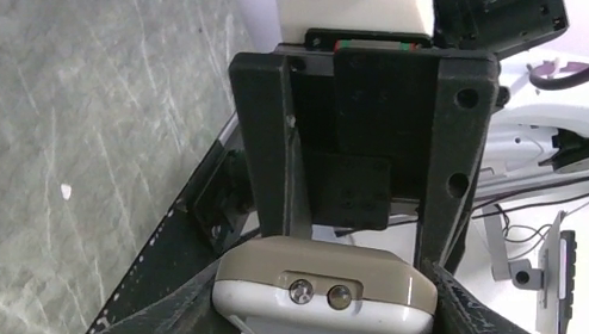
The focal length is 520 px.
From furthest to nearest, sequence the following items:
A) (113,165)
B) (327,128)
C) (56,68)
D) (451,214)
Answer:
(113,165) > (56,68) > (327,128) > (451,214)

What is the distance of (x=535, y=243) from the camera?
86.7cm

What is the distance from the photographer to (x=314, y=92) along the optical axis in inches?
8.55

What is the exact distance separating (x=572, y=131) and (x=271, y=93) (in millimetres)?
366

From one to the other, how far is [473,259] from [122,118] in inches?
28.77

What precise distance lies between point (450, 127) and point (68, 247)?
0.260 meters

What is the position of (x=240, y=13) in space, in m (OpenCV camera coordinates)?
(-0.068, -0.199, 0.702)

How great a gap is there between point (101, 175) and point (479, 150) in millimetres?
284

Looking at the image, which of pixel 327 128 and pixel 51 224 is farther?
pixel 51 224

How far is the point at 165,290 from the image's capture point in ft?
1.360

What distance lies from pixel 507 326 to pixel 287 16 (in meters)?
0.151

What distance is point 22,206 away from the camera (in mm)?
315

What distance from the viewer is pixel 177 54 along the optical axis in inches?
20.71

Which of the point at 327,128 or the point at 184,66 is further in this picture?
the point at 184,66

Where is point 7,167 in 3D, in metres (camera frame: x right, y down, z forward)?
(-0.162, 0.001, 0.314)

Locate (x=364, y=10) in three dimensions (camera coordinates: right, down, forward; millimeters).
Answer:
(27, -58, 195)

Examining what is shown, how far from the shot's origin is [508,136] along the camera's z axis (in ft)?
1.579

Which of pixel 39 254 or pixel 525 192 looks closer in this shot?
pixel 39 254

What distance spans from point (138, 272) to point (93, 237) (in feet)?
0.158

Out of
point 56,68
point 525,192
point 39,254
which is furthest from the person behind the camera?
point 525,192

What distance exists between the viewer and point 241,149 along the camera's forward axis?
1.900 ft

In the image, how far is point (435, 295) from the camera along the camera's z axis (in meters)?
0.109

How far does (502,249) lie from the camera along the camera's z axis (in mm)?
854
